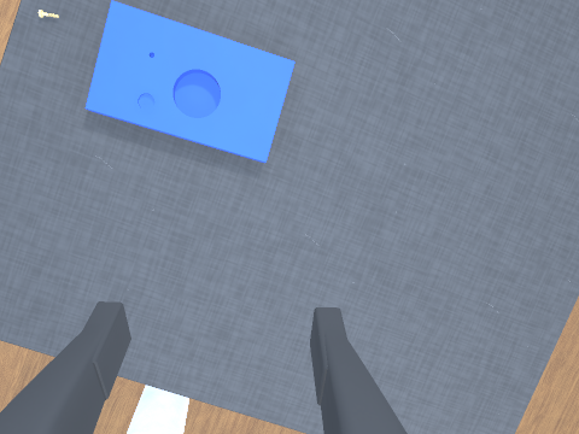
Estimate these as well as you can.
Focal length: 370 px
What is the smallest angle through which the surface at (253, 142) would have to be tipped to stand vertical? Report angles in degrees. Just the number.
90
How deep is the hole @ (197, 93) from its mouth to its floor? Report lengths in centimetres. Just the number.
1.3
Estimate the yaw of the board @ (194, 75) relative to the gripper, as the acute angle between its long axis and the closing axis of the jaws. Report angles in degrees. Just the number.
15
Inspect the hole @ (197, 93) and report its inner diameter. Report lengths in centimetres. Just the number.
4.9
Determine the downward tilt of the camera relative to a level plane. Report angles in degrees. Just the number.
79
